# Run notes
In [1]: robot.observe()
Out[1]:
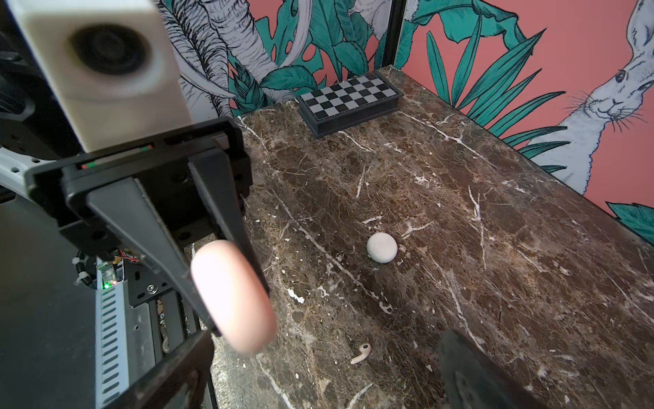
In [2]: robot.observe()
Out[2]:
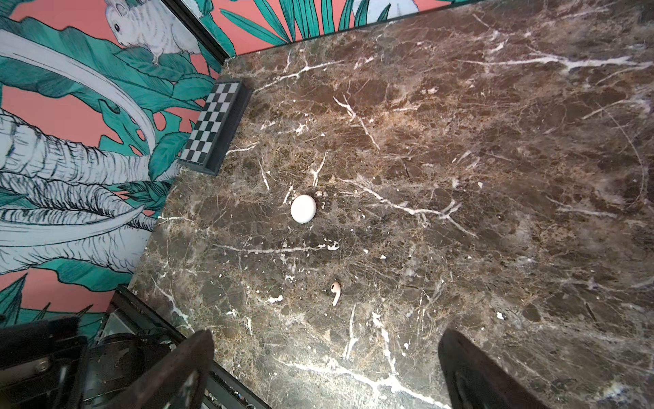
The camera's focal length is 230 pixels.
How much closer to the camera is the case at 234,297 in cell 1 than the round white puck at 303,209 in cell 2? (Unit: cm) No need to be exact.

32

